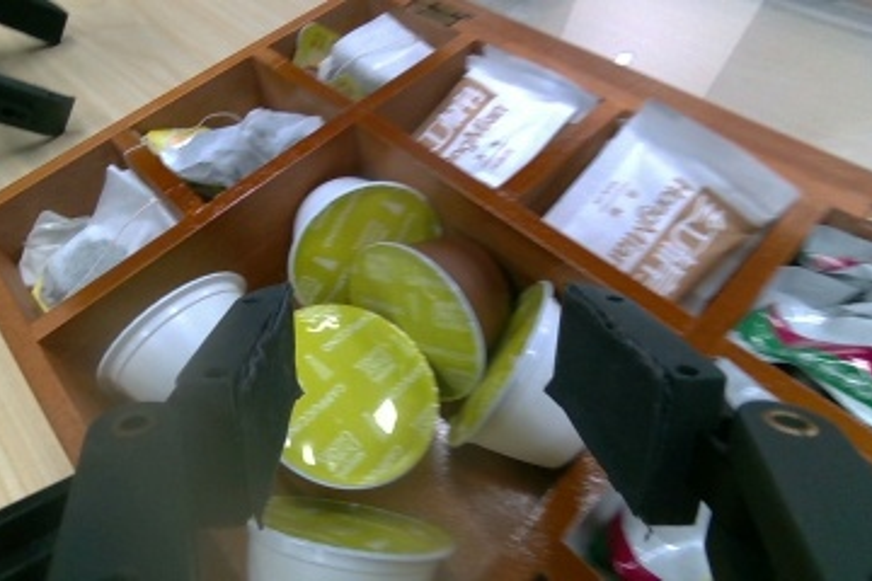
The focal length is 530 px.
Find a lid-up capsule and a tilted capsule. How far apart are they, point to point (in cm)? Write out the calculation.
Lid-up capsule: at (362, 395), depth ~ 14.1 cm
Tilted capsule: at (512, 390), depth ~ 12.5 cm
Gap across the image ~ 3.7 cm
Depth gap = 14.1 - 12.5 = 1.6 cm
Total distance = sqrt(gap across the image**2 + depth gap**2) = sqrt(3.7**2 + 1.6**2) = 4.0 cm
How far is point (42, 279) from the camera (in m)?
0.18
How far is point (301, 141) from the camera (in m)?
0.18
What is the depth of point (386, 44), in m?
0.21
